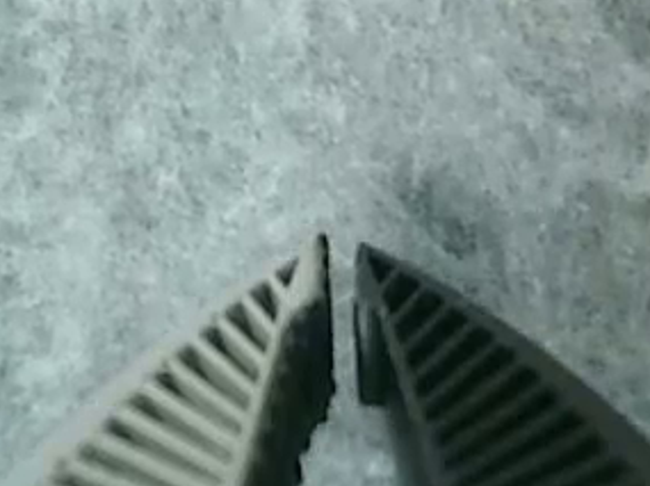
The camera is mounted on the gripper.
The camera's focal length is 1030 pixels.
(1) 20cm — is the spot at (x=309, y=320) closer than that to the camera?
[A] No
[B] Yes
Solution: B
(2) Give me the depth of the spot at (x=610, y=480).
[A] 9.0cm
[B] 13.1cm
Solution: A
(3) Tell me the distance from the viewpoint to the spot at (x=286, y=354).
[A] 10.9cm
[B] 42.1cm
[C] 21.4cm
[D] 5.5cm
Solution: A
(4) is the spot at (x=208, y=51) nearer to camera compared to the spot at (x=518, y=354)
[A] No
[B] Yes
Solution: A
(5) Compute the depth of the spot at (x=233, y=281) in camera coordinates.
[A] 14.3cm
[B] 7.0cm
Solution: A
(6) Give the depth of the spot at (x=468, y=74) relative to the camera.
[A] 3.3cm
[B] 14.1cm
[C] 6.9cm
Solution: B
